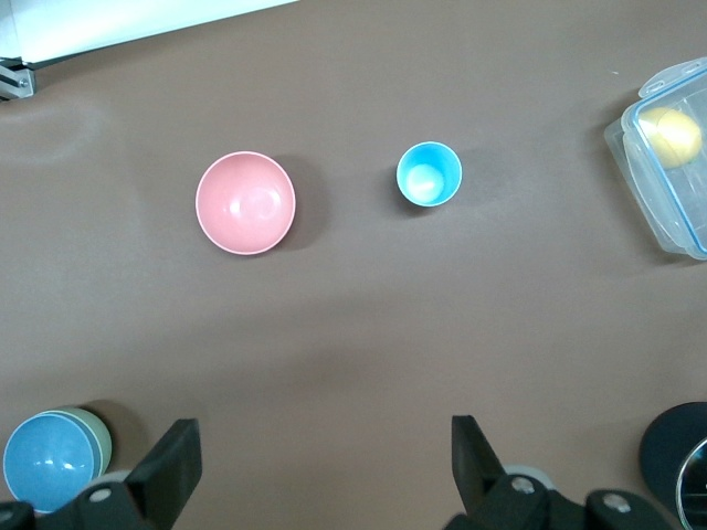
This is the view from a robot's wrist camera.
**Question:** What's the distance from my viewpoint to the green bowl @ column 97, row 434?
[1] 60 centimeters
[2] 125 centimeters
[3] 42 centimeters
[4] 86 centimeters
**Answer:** 1

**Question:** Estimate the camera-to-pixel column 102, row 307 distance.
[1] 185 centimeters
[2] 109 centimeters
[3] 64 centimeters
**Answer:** 3

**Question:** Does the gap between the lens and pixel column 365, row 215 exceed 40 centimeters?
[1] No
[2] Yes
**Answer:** 2

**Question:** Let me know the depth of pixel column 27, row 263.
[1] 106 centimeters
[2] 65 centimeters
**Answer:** 2

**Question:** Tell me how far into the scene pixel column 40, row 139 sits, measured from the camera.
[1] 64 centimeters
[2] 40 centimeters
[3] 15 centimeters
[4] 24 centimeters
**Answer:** 1

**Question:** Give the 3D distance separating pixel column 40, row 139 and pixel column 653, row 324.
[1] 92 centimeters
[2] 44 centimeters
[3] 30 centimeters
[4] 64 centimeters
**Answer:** 1

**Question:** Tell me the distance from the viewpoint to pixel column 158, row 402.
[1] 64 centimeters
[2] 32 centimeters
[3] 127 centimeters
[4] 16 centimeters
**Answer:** 1

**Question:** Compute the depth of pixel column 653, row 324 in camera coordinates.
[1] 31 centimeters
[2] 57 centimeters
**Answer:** 2

